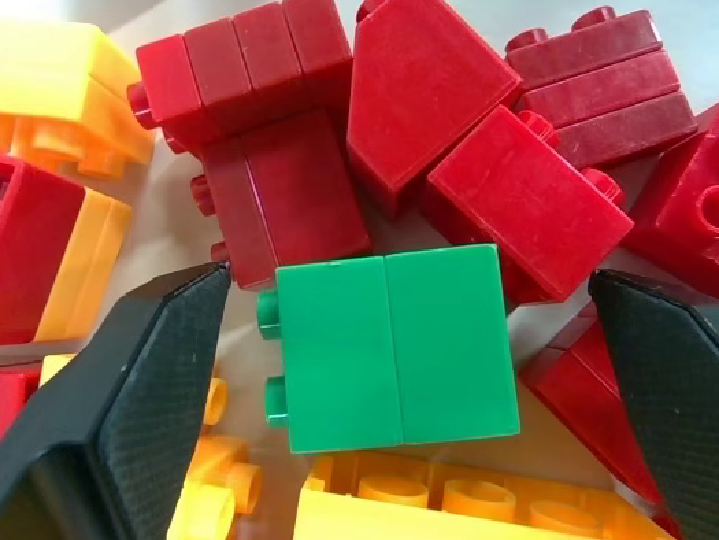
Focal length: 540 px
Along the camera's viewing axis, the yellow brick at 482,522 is 0.086 meters out.
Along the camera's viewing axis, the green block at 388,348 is 0.087 meters out.
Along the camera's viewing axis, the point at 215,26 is 0.097 meters out.
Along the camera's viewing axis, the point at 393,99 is 0.093 meters out.
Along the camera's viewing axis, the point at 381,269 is 0.088 meters out.
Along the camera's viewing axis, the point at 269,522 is 0.116 meters out.
